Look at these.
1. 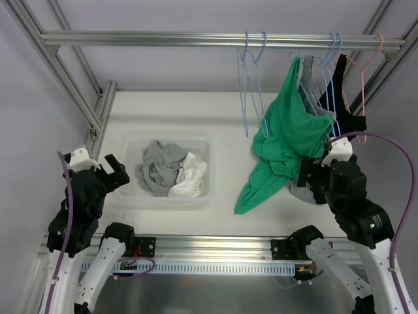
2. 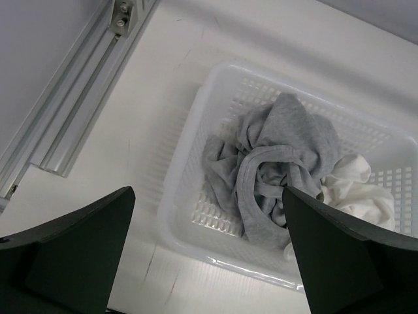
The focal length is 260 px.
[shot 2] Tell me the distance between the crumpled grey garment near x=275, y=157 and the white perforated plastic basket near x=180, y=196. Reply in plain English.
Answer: Straight-line distance, the crumpled grey garment near x=275, y=157 to the white perforated plastic basket near x=180, y=196: 126 mm.
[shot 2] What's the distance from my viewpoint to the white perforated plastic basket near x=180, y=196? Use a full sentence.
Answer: The camera sees the white perforated plastic basket near x=180, y=196 at a depth of 318 mm.
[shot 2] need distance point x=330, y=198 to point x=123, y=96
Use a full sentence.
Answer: Taking depth into account, point x=330, y=198 and point x=123, y=96 are 363 mm apart.
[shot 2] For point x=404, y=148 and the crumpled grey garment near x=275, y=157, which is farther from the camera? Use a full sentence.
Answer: Between point x=404, y=148 and the crumpled grey garment near x=275, y=157, the greater distance from the camera belongs to point x=404, y=148.
